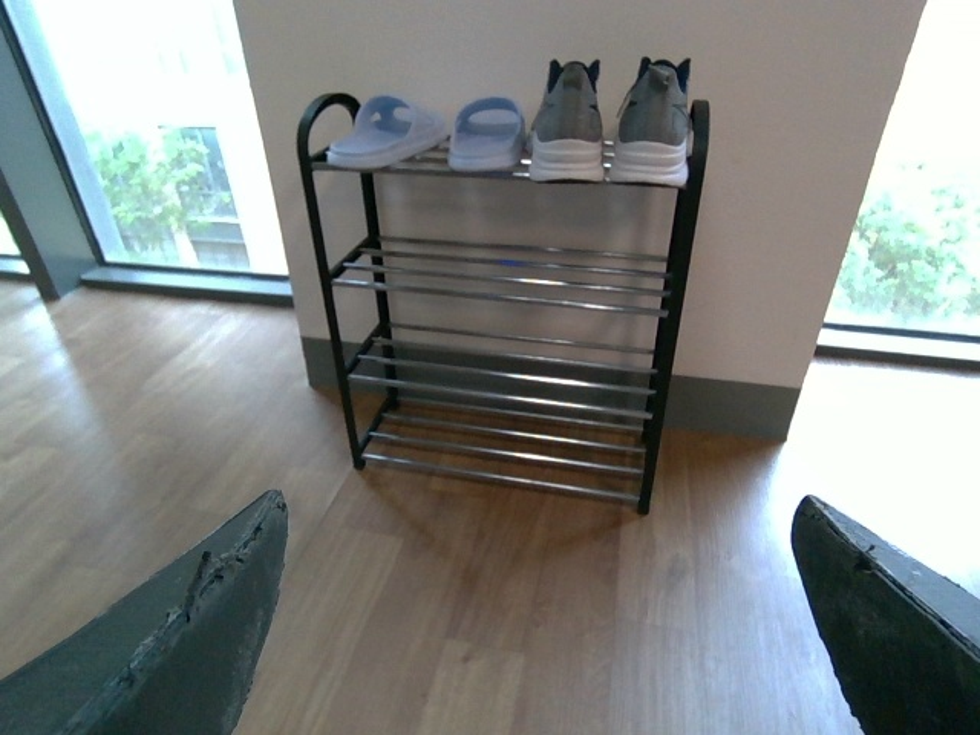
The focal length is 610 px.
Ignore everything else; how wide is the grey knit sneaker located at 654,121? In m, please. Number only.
0.077

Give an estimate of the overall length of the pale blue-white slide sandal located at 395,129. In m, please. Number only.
0.152

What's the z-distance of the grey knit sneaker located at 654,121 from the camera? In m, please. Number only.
0.673

